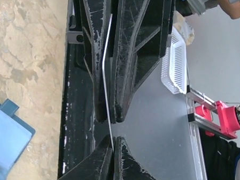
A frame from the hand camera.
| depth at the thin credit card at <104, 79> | 10.6 cm |
